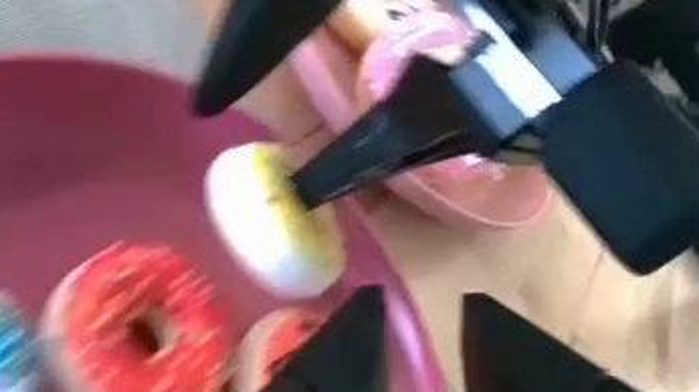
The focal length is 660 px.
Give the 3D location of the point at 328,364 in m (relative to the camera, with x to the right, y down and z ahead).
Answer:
(-0.002, 0.020, 0.076)

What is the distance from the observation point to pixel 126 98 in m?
0.21

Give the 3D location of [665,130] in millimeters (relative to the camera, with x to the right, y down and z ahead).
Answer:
(63, -13, 127)

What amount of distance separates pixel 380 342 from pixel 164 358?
10.3 cm

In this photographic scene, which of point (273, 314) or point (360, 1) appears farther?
point (360, 1)

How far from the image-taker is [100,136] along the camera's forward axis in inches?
8.01

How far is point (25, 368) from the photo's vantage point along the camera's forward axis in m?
0.15

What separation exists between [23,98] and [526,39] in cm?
13.5

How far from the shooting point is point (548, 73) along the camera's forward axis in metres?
0.15

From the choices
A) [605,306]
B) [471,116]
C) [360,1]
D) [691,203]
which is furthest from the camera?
[605,306]

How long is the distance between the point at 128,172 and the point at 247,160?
51 millimetres

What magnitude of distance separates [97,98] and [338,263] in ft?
0.29

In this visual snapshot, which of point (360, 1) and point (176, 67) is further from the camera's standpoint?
point (360, 1)

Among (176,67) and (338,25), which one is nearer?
(176,67)

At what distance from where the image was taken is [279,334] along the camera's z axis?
201mm

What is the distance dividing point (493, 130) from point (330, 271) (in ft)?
0.21

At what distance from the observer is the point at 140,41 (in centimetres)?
24.9

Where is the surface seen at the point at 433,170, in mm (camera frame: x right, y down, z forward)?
(38, -11, 294)

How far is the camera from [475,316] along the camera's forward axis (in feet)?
0.31

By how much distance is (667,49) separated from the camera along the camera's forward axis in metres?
0.86

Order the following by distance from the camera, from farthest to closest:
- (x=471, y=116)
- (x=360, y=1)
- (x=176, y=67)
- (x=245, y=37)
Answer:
(x=360, y=1), (x=176, y=67), (x=245, y=37), (x=471, y=116)

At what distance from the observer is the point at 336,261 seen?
7.35 inches
